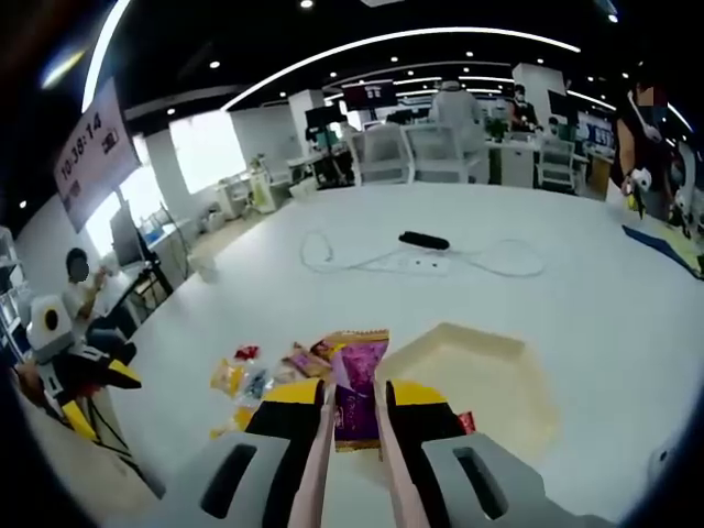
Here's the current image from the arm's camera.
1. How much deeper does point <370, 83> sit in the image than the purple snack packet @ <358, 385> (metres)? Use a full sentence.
The range offset of point <370, 83> beyond the purple snack packet @ <358, 385> is 1.90 m.
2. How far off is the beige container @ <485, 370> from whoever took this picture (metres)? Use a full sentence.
The z-distance from the camera to the beige container @ <485, 370> is 0.23 m.
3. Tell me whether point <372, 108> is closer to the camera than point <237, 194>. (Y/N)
Y
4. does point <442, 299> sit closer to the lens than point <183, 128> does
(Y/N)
Y
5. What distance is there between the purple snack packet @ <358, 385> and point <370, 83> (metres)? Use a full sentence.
The direct distance between the purple snack packet @ <358, 385> and point <370, 83> works out to 2.94 m.
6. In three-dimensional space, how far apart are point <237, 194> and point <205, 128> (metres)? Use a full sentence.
From point <237, 194> to point <205, 128> it is 1.91 m.
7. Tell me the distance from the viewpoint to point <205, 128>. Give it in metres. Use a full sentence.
Seen from the camera, point <205, 128> lies at a depth of 3.58 m.
